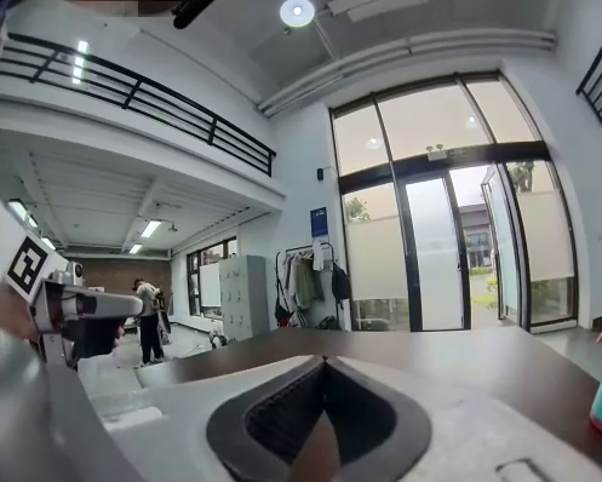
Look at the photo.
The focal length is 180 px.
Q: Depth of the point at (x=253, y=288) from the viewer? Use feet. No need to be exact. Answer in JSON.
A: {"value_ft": 10}
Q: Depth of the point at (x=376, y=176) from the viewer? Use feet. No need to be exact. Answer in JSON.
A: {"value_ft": 9}
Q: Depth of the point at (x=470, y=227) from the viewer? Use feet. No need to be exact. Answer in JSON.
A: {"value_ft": 7}
